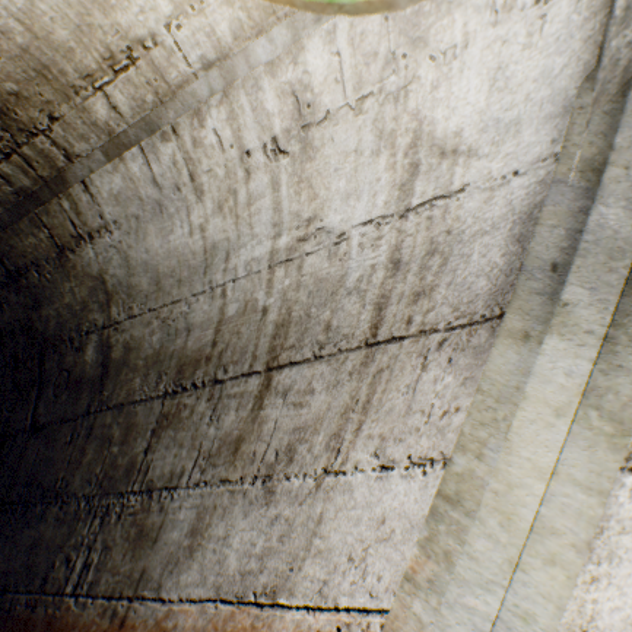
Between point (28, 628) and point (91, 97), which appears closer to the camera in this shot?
point (91, 97)

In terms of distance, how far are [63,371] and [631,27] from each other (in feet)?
6.19

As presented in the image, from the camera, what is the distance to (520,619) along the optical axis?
2.93 ft

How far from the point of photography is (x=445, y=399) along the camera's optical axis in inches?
41.1

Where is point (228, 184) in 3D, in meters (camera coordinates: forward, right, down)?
(1.16, -0.22, -0.34)

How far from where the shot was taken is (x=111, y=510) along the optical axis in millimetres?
1557

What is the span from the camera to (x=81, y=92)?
3.31 feet

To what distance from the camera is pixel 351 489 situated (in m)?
1.13

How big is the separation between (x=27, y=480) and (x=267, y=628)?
3.87 ft

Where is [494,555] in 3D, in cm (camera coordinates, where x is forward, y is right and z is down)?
(90, 32, 42)

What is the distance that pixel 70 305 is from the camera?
1.60m

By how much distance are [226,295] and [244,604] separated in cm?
78

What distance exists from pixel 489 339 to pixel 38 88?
115 centimetres

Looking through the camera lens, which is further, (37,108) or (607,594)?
(37,108)

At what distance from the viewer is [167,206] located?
1.25 metres

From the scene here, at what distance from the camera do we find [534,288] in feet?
3.06

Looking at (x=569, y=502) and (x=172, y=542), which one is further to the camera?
(x=172, y=542)

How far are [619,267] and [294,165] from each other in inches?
27.3

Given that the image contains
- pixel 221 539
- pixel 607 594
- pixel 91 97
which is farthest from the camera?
pixel 221 539

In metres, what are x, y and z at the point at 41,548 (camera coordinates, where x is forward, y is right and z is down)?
(1.72, -0.97, 0.80)

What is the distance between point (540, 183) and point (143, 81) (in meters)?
0.87

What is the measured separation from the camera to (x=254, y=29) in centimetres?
88

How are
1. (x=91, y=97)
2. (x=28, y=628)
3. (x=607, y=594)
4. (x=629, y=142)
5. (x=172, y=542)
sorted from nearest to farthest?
1. (x=629, y=142)
2. (x=607, y=594)
3. (x=91, y=97)
4. (x=172, y=542)
5. (x=28, y=628)
